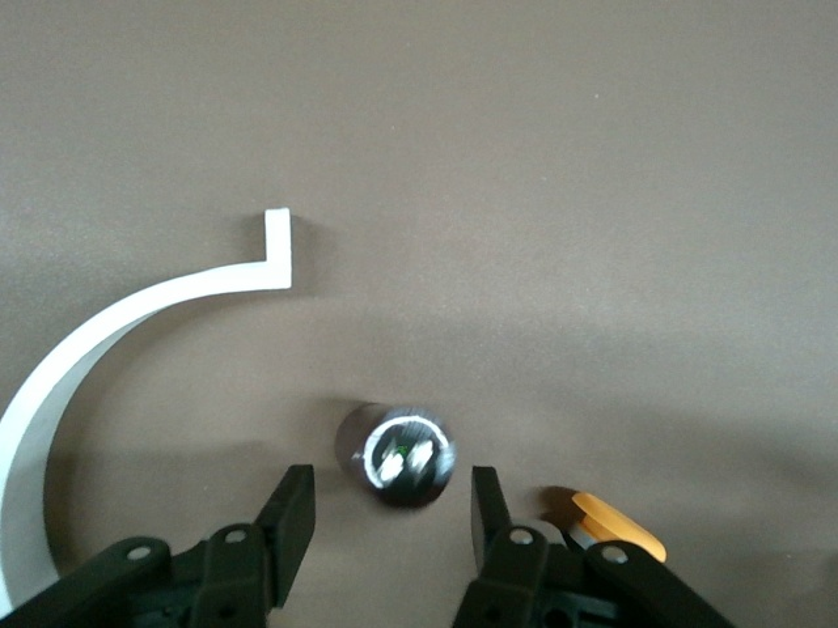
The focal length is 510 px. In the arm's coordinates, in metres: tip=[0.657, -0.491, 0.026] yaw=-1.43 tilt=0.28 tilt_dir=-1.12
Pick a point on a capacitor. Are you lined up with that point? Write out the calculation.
Capacitor: at (396, 453)
Going straight down, the gripper lands at: (377, 485)
Gap right in the picture ~ -0.003 m
Gap up in the picture ~ 0.024 m
Picture right, in the arm's axes = (cos(yaw), sin(yaw)) = (cos(-1.43), sin(-1.43)) = (0.140, -0.990)
Picture up, in the arm's axes = (-sin(yaw), cos(yaw)) = (0.990, 0.140)
Move = gap right * picture right + gap up * picture up = -0.003 * (0.140, -0.990) + 0.024 * (0.990, 0.140) = (0.023, 0.006) m
Goal = tip + move = (0.657, -0.491) + (0.023, 0.006) = (0.680, -0.485) m
Distance to move = sqrt(0.023**2 + 0.006**2) = 0.024 m
Lined up (within 0.02 m)? 0.024 >= 0.02, so no
